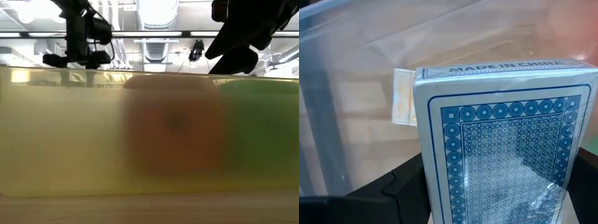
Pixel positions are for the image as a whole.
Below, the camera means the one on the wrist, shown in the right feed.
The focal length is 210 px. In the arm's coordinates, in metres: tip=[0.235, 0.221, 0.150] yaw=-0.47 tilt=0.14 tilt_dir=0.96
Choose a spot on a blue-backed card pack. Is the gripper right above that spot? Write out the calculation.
Blue-backed card pack: at (506, 146)
Spot straight below the gripper: (498, 153)
Error right in the picture ≈ -0.001 m
Error up in the picture ≈ 0.014 m
Picture right, in the arm's axes = (cos(yaw), sin(yaw)) = (cos(-0.47), sin(-0.47)) = (0.892, -0.453)
Picture up, in the arm's axes = (-sin(yaw), cos(yaw)) = (0.453, 0.892)
Move = error right · picture right + error up · picture up = -0.001 · (0.892, -0.453) + 0.014 · (0.453, 0.892) = (0.005, 0.013) m
Goal = tip + move = (0.235, 0.221) + (0.005, 0.013) = (0.240, 0.234) m
Distance to move = √(0.005² + 0.013²) = 0.014 m
Lined up (within 0.02 m)? 0.014 < 0.02, so yes
